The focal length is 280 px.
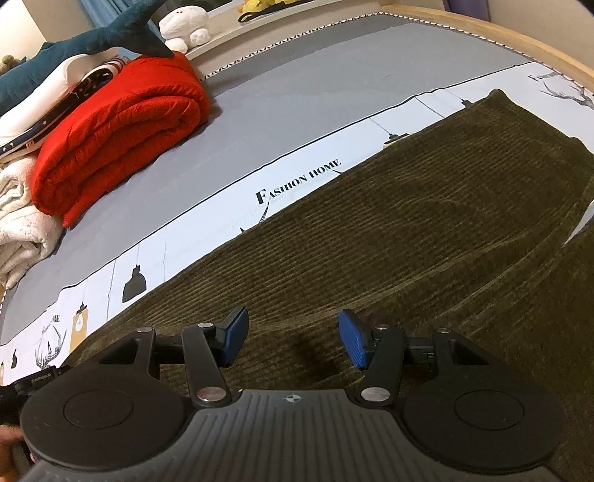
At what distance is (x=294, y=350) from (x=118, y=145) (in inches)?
25.29

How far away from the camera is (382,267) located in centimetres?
24.4

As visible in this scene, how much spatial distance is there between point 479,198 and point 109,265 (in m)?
0.59

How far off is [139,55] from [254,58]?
0.45 m

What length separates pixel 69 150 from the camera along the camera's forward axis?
1.558 ft

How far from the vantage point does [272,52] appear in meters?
0.84

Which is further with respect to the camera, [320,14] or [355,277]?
[320,14]

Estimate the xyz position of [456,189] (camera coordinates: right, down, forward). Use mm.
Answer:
(175, -65, 260)

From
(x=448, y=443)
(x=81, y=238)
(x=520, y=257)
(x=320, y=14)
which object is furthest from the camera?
(x=320, y=14)

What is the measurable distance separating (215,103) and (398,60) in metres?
0.51

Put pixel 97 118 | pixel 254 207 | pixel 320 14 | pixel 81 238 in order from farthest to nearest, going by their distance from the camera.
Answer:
pixel 320 14
pixel 81 238
pixel 97 118
pixel 254 207

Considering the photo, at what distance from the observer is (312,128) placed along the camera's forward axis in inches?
17.15

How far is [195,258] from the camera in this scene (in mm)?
363

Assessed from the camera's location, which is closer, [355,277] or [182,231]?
[355,277]

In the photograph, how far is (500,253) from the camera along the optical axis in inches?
7.74

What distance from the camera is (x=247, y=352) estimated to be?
0.722 feet

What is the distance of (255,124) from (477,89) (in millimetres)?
443

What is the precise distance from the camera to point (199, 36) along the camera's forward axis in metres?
0.83

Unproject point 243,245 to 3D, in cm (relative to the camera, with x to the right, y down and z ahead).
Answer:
(-5.7, -0.4, 30.8)

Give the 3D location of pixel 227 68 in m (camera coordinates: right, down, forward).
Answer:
(-0.267, -0.724, 0.915)

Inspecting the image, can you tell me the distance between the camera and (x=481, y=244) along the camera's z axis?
0.22 metres

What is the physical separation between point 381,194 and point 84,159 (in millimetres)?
677

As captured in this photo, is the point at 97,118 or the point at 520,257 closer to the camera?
the point at 520,257
